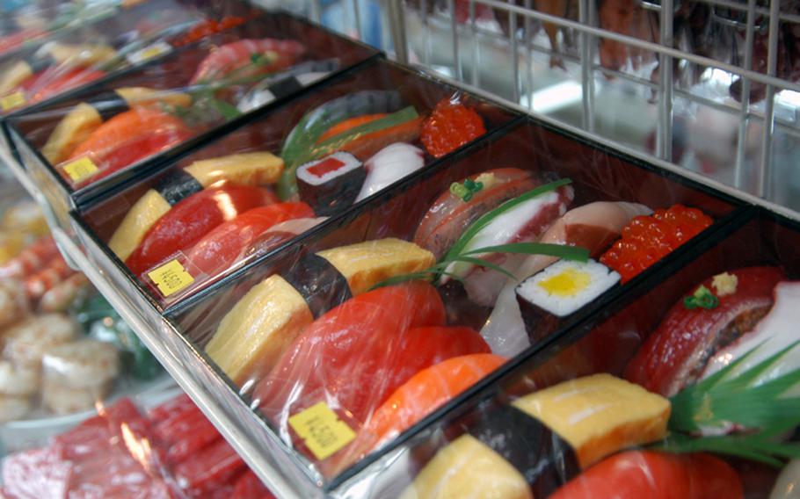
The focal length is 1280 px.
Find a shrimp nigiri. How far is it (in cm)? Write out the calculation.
Location: (246, 56)
Edge pixels: (192, 76), (304, 47)
Span in the image = sqrt((304 - 192)^2 + (76 - 47)^2) = 116 px
Real span: about 5.8 cm
Distance = focal length * real span / span in the image = 1280 * 5.8 / 116 = 64.0 cm
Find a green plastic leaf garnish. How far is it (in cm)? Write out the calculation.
Location: (316, 151)
Edge pixels: (283, 162), (410, 105)
Span in the image = sqrt((410 - 283)^2 + (162 - 105)^2) = 139 px
Real span: about 5.9 cm
Distance = focal length * real span / span in the image = 1280 * 5.9 / 139 = 54.3 cm
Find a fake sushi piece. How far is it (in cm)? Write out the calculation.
Location: (364, 353)
Edge pixels: (255, 402), (443, 316)
Span in the image = sqrt((443 - 255)^2 + (402 - 316)^2) = 207 px
Real span: about 6.7 cm
Distance = focal length * real span / span in the image = 1280 * 6.7 / 207 = 41.4 cm
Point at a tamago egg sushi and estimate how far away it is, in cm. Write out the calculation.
Location: (561, 292)
Edge pixels: (521, 312), (608, 268)
Span in the image = sqrt((608 - 521)^2 + (312 - 268)^2) = 97 px
Real span: about 3.1 cm
Distance = focal length * real span / span in the image = 1280 * 3.1 / 97 = 40.9 cm
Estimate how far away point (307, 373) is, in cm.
41.1
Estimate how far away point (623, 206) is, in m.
0.456
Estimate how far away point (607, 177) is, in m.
0.470
